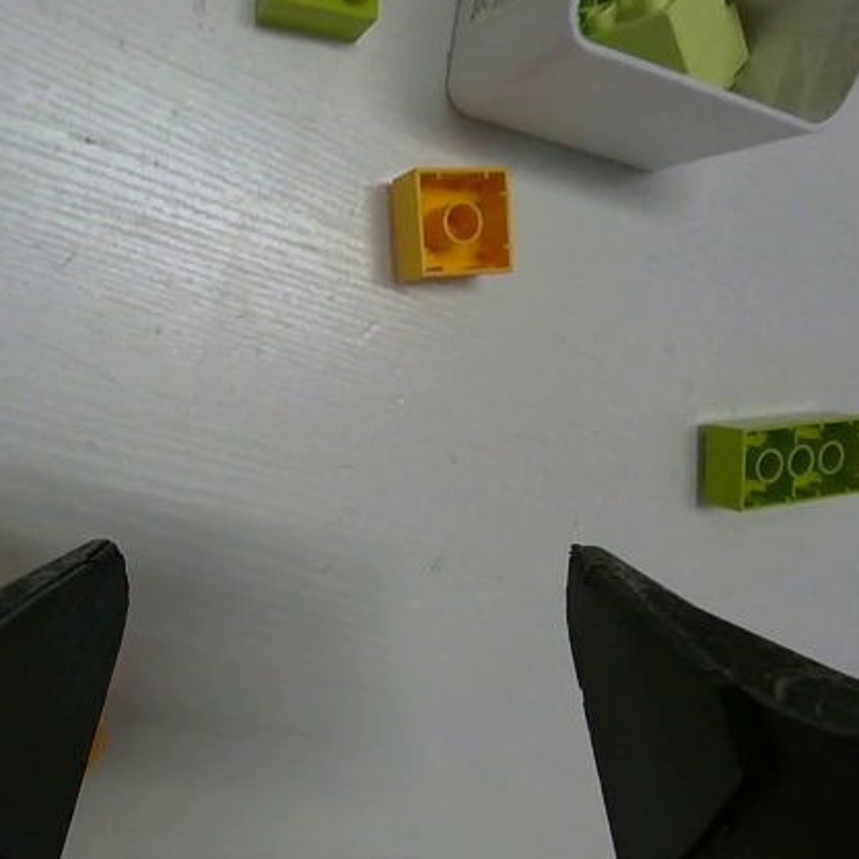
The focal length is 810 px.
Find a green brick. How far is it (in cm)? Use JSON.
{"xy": [316, 1], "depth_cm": 22.5}
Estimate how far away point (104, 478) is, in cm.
24.1
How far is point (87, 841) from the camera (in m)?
0.256
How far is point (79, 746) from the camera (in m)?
0.127
